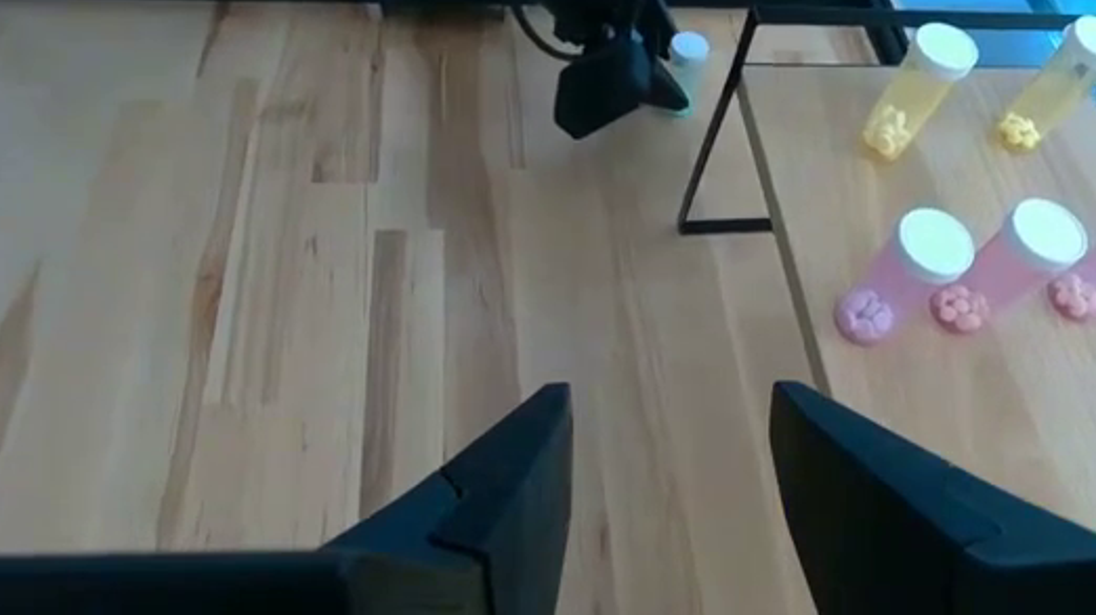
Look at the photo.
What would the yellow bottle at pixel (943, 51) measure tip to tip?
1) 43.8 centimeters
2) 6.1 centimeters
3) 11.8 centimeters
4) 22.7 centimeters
2)
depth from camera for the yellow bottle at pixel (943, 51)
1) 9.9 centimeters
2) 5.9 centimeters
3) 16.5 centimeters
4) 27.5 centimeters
4)
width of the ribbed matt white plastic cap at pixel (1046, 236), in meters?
0.027 meters
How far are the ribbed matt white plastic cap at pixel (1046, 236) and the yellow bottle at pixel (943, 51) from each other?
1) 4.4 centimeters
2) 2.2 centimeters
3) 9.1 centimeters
3)
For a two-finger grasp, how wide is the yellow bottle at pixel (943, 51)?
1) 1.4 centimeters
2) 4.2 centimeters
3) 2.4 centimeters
3)
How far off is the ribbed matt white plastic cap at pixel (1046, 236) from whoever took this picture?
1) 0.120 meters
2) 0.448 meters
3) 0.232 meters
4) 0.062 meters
3)
